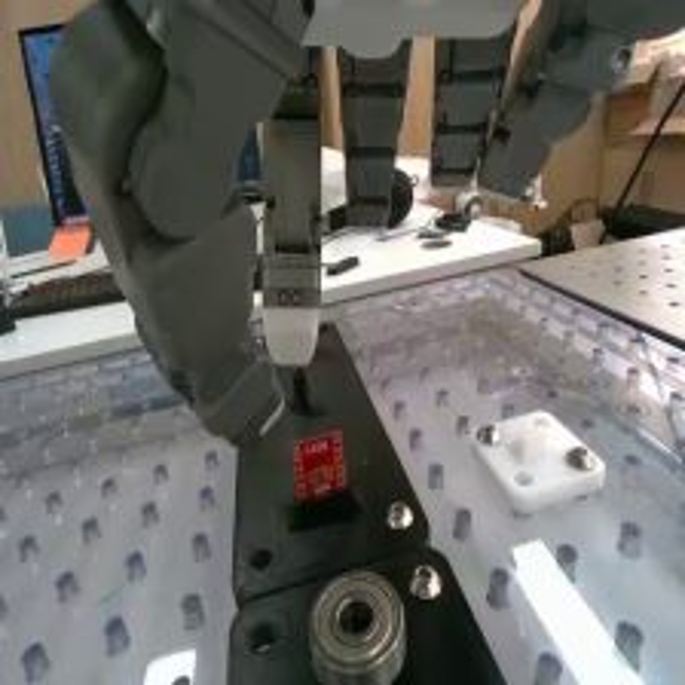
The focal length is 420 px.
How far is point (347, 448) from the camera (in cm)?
18.8
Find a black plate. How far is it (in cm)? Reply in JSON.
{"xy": [374, 533], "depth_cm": 14.6}
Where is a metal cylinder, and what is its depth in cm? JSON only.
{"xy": [356, 625], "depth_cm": 10.8}
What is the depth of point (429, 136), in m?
2.505
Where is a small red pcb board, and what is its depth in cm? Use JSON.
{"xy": [319, 466], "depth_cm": 15.6}
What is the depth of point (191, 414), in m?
0.250
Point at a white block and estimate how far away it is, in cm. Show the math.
Position in the image: (539, 460)
Opposite edges: (493, 475), (586, 444)
Span in pixels = √((586 − 493)² + (475 − 444)²) = 98 px
Physical span ≈ 3.8 cm
Distance = focal length × physical span ÷ span in pixels = 420 × 3.8 ÷ 98 = 16.3 cm
